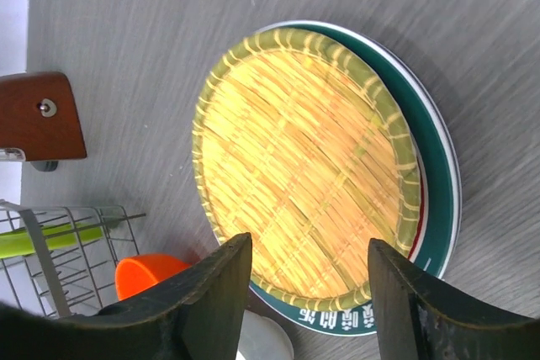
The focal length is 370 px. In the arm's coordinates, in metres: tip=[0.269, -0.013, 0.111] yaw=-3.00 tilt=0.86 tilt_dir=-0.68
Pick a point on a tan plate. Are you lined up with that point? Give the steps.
Tan plate: at (306, 170)
Where the gripper would land if lowered vertically: (383, 207)
Offset right in the image ≈ -0.059 m
Offset up in the image ≈ 0.012 m
Image right, in the arm's axes = (cos(yaw), sin(yaw)) = (cos(-3.00), sin(-3.00)) = (-0.990, -0.141)
Image up, in the arm's axes = (-sin(yaw), cos(yaw)) = (0.141, -0.990)
Move = offset right * image right + offset up * image up = -0.059 * (-0.990, -0.141) + 0.012 * (0.141, -0.990) = (0.060, -0.004) m
Goal = tip + move = (0.269, -0.013) + (0.060, -0.004) = (0.329, -0.017) m
Length of the move = sqrt(0.060^2 + (-0.004)^2) = 0.060 m
Lined up (within 0.02 m)? 0.060 >= 0.02, so no
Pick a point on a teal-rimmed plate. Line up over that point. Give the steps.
Teal-rimmed plate: at (348, 323)
Where the gripper would land if lowered vertically: (383, 207)
Offset right in the image ≈ -0.022 m
Offset up in the image ≈ -0.085 m
Image right, in the arm's axes = (cos(yaw), sin(yaw)) = (cos(-3.00), sin(-3.00)) = (-0.990, -0.141)
Image up, in the arm's axes = (-sin(yaw), cos(yaw)) = (0.141, -0.990)
Move = offset right * image right + offset up * image up = -0.022 * (-0.990, -0.141) + (-0.085) * (0.141, -0.990) = (0.010, 0.087) m
Goal = tip + move = (0.269, -0.013) + (0.010, 0.087) = (0.279, 0.074) m
Length of the move = sqrt(0.010^2 + 0.087^2) = 0.088 m
Lined up before moving (within 0.02 m)? 0.088 >= 0.02, so no
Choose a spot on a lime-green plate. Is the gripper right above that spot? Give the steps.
Lime-green plate: at (9, 244)
Where the gripper would land if lowered vertically: (383, 207)
Offset right in the image ≈ -0.371 m
Offset up in the image ≈ -0.090 m
Image right, in the arm's axes = (cos(yaw), sin(yaw)) = (cos(-3.00), sin(-3.00)) = (-0.990, -0.141)
Image up, in the arm's axes = (-sin(yaw), cos(yaw)) = (0.141, -0.990)
Move = offset right * image right + offset up * image up = -0.371 * (-0.990, -0.141) + (-0.090) * (0.141, -0.990) = (0.355, 0.141) m
Goal = tip + move = (0.269, -0.013) + (0.355, 0.141) = (0.624, 0.128) m
Length of the move = sqrt(0.355^2 + 0.141^2) = 0.382 m
Lined up (within 0.02 m)? 0.382 >= 0.02, so no
